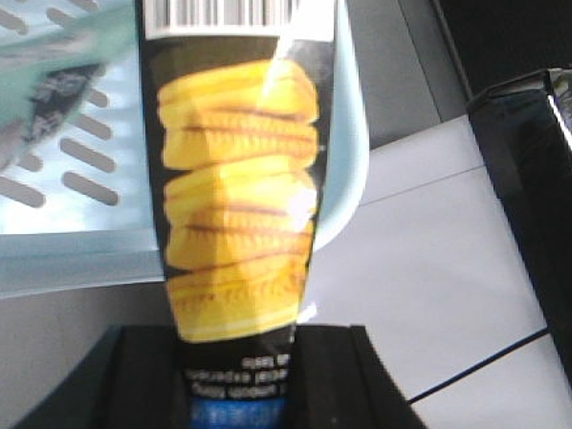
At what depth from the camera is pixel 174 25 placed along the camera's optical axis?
80mm

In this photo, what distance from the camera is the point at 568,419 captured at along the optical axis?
0.656 metres

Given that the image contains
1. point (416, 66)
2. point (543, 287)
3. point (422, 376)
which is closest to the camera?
point (543, 287)

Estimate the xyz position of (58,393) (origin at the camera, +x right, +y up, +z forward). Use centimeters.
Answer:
(-3.1, -2.4, 8.6)

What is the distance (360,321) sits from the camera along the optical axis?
0.759 meters

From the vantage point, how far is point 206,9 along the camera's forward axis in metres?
0.080

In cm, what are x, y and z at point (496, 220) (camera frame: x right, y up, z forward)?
(20.9, -0.6, 66.4)

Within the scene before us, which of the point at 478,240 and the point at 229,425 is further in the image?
the point at 478,240

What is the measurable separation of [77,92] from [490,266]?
1.686 ft

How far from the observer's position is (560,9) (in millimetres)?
1992

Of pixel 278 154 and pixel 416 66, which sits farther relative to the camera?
pixel 416 66

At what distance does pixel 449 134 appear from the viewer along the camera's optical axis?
0.680 metres

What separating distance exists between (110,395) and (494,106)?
0.611 metres

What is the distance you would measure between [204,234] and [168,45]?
0.083 feet

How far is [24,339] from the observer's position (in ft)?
2.975

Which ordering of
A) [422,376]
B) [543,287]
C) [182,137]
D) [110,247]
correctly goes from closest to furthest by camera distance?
[182,137] → [110,247] → [543,287] → [422,376]

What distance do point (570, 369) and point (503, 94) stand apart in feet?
0.890

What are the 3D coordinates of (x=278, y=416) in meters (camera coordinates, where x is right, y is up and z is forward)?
(-0.001, -0.031, 0.099)

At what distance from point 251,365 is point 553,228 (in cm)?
59.5

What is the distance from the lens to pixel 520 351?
671 millimetres

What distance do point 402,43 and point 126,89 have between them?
190.2 centimetres

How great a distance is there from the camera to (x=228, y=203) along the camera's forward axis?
0.086 metres
